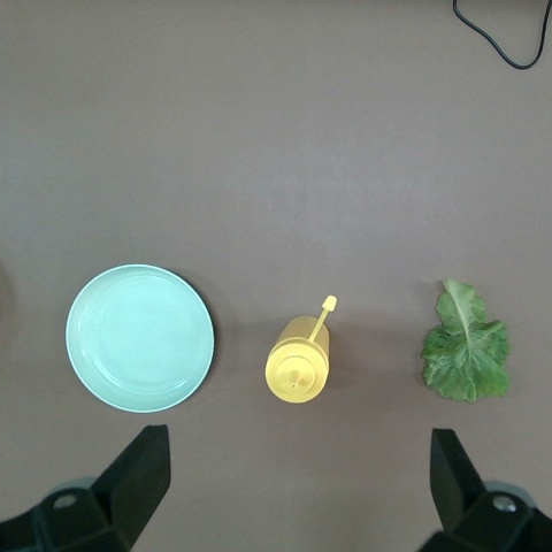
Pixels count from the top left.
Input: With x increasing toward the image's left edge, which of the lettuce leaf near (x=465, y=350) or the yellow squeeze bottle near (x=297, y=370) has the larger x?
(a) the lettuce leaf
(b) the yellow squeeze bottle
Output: b
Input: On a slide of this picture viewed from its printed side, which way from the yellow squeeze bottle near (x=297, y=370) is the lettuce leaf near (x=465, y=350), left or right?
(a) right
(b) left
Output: a
